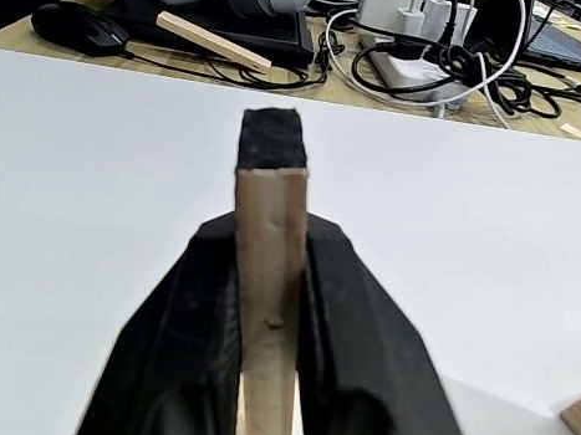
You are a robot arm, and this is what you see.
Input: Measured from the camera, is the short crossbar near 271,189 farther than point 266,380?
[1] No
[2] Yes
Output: [1] No
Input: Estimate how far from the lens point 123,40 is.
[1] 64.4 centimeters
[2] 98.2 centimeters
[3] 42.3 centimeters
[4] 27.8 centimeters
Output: [3] 42.3 centimeters
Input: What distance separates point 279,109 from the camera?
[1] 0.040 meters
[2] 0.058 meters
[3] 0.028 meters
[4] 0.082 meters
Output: [4] 0.082 meters
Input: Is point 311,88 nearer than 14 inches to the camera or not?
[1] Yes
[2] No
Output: [2] No
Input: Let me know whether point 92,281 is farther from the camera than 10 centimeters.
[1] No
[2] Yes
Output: [2] Yes
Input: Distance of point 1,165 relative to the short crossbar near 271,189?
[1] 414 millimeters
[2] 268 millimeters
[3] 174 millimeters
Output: [2] 268 millimeters
